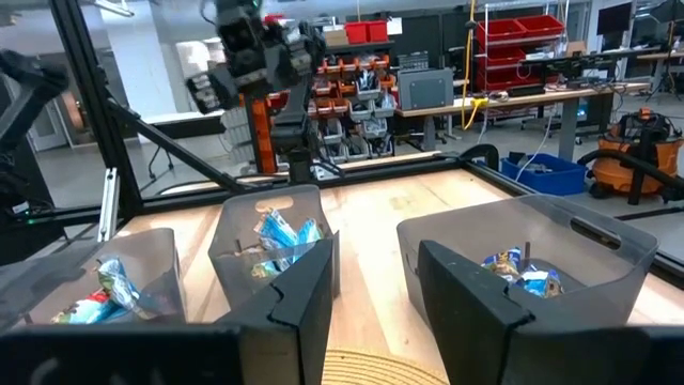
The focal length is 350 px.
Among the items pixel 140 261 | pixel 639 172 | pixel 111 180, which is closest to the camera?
pixel 140 261

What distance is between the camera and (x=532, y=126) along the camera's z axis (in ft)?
12.551

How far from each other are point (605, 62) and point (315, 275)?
4412mm

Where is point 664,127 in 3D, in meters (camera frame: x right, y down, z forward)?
(2.006, -0.417, 2.149)

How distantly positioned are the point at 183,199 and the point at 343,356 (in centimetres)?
56.4

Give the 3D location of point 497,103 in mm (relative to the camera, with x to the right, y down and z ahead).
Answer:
(1011, -599, 2264)

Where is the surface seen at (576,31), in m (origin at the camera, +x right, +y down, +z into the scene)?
(2.714, -1.896, 3.994)

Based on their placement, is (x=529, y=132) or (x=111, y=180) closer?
(x=111, y=180)

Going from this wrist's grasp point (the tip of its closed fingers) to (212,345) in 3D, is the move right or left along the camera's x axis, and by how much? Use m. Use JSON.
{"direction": "left", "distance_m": 0.024}

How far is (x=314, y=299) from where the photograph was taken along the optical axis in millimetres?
72

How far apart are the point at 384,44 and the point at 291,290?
2343 millimetres

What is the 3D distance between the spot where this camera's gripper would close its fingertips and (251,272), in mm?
277

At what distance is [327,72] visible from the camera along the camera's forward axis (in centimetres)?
222.8

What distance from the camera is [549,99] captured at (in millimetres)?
2342

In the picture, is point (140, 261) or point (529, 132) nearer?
point (140, 261)

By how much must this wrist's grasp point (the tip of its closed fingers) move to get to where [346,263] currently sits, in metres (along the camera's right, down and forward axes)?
(-0.006, 0.074, 0.355)

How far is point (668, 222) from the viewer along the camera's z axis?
205.7 centimetres

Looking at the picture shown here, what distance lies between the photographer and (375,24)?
2.171 meters

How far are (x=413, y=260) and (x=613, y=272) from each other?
0.618 ft

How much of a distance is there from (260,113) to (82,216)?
1.738m

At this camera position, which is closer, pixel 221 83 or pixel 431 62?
pixel 221 83

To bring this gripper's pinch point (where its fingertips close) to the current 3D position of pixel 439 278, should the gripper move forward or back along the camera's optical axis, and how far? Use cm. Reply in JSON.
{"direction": "back", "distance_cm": 2.4}

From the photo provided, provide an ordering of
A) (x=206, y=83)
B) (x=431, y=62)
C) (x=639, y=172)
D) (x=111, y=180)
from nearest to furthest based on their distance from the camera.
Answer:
(x=206, y=83)
(x=111, y=180)
(x=639, y=172)
(x=431, y=62)

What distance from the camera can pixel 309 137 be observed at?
0.737 m

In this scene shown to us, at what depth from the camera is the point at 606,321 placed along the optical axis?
0.296m

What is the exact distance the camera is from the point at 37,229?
28.07 inches

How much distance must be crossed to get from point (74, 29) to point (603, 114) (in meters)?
4.098
